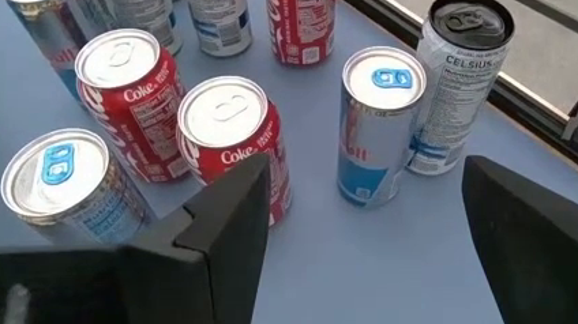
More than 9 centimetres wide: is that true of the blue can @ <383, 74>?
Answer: No.
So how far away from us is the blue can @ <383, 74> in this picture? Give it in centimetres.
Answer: 27.5 centimetres.
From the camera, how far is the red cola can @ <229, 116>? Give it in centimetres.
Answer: 26.5 centimetres.
